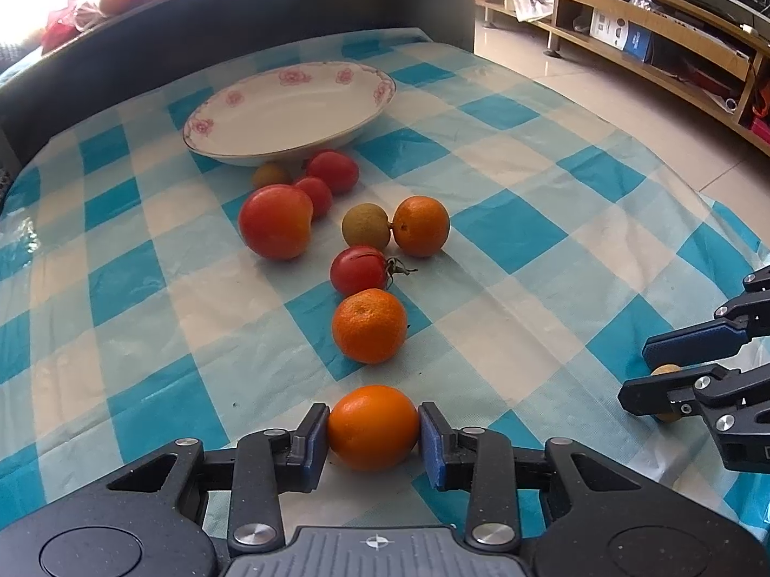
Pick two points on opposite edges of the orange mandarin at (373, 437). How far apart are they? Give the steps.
Physical size ≈ 3.1 cm
Opposite edges: (373, 385), (373, 471)
Size in pixels = 471 - 385 = 86 px
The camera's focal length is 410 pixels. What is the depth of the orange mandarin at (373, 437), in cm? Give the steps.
Depth = focal length × physical size / size in pixels = 410 × 3.1 / 86 = 14.8 cm
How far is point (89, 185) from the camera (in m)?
0.31
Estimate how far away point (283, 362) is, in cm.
19.1
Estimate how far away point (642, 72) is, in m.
0.82
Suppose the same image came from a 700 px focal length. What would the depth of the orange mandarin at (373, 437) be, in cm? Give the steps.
Depth = focal length × physical size / size in pixels = 700 × 3.1 / 86 = 25.2 cm
